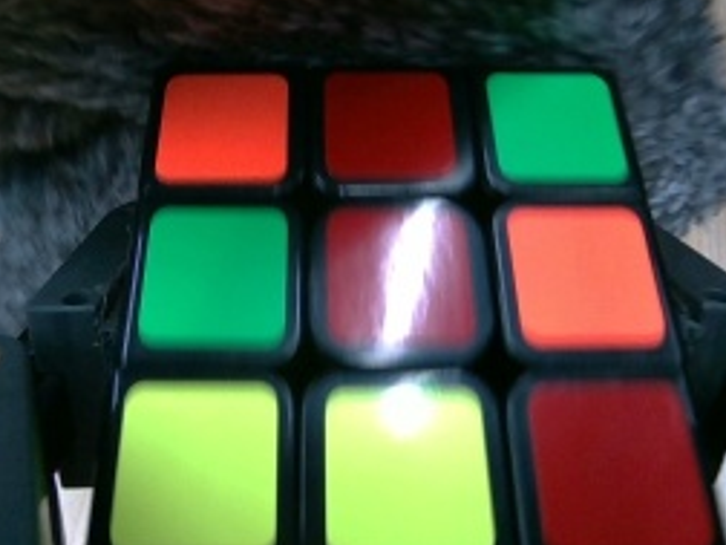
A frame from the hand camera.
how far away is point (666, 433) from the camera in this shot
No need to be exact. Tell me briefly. Estimated at 7 cm.
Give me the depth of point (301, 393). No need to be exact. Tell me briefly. 7 cm from the camera.
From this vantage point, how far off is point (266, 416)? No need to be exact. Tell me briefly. Depth: 7 cm.
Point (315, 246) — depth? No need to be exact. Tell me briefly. The depth is 8 cm.
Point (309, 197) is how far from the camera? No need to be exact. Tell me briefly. 8 cm from the camera.
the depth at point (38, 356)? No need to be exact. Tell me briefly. Approximately 7 cm.
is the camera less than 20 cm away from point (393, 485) Yes
